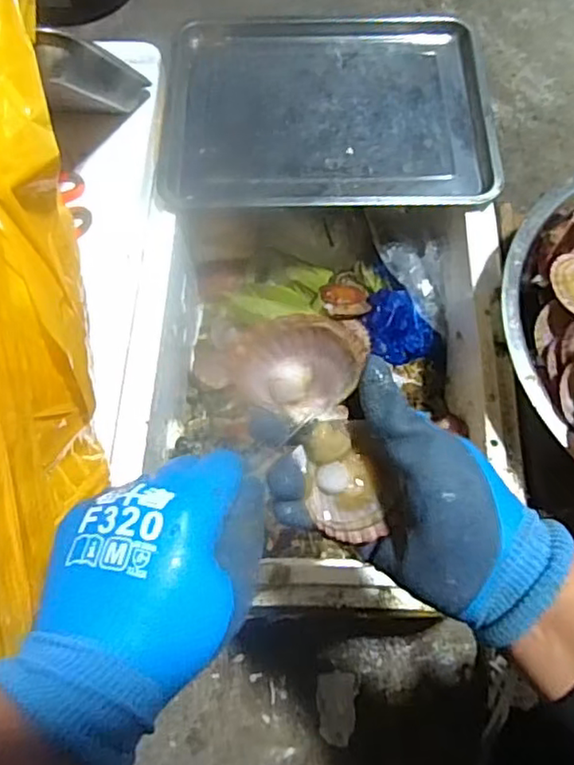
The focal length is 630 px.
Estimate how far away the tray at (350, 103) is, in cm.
77.2
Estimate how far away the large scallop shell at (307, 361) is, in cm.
35.1
